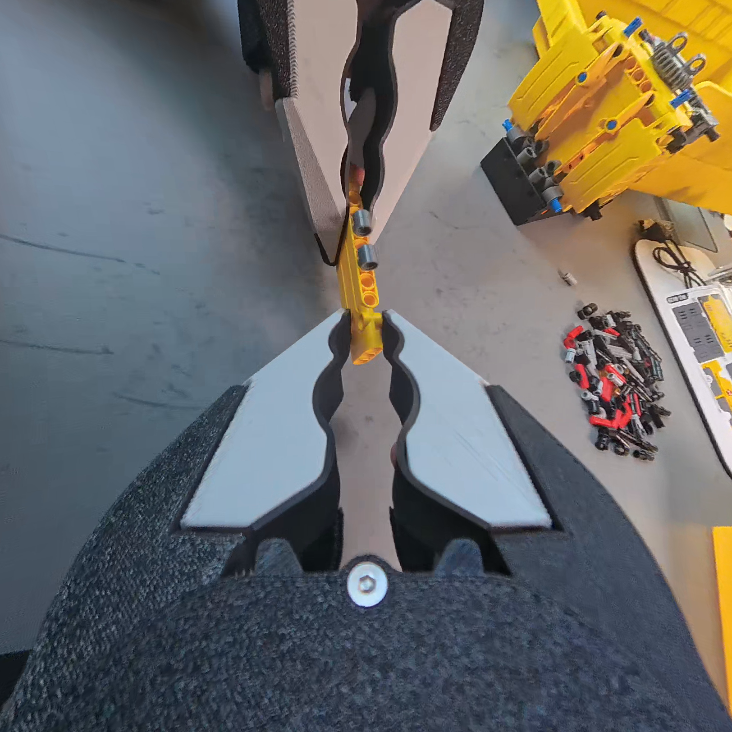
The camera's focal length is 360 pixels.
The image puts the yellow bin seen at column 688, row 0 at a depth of 35.2 cm.
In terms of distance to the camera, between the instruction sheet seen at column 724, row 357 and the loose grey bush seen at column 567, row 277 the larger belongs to the instruction sheet.
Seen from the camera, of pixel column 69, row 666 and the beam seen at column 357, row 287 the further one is the beam seen at column 357, row 287.
